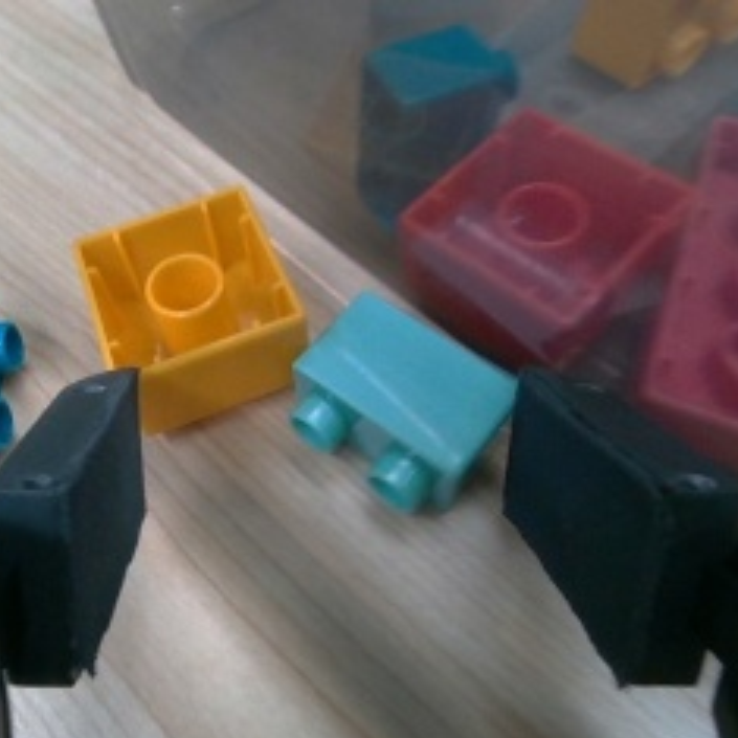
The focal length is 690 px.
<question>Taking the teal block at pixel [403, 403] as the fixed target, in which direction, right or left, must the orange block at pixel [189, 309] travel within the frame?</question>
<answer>Right</answer>
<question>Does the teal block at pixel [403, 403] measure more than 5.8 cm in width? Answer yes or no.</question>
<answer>No</answer>
